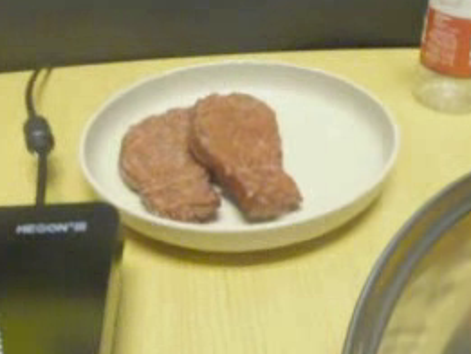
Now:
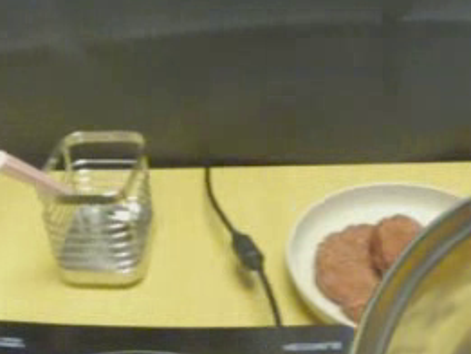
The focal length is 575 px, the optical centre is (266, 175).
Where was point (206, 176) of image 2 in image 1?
[39, 80]
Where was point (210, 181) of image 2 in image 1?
[43, 86]
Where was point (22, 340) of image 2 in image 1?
out of view
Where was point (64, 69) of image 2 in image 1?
out of view
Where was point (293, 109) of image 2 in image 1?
out of view
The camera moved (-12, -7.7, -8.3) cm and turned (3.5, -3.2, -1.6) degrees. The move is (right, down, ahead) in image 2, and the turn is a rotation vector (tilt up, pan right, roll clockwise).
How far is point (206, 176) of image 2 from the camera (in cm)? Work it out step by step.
Match in image 1: (39, 80)
Lens distortion: too large to triangulate
Estimated depth ≈ 61.2 cm
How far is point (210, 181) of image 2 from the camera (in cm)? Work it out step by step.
Match in image 1: (43, 86)
Lens distortion: too large to triangulate
Estimated depth ≈ 61.2 cm
